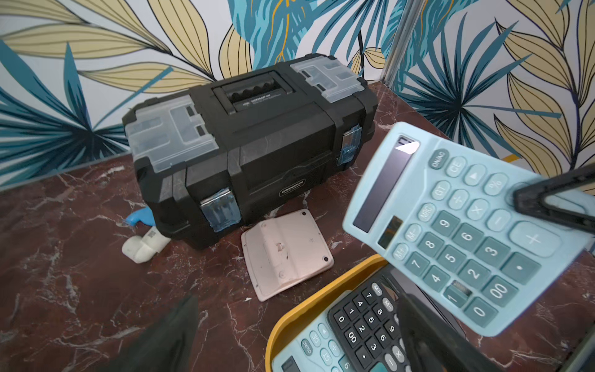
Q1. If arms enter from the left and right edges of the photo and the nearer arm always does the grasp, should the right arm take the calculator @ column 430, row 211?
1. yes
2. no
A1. 1

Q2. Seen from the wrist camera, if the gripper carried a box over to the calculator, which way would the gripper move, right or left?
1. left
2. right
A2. 2

